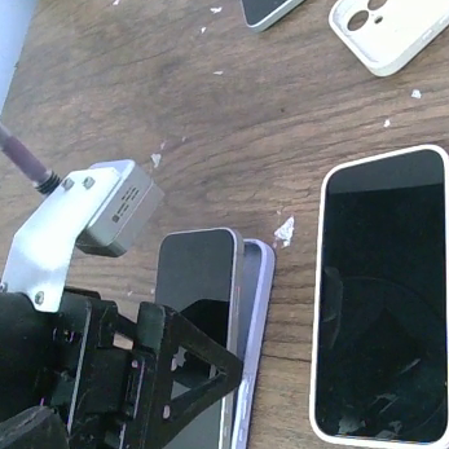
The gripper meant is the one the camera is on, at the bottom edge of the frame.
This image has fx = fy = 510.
The phone at (384,390) — depth? Spell it out. -> Twenty-four centimetres.
Verify: TCP axis passes within 4.1 centimetres of the phone at (384,390). Reply YES or NO. -> NO.
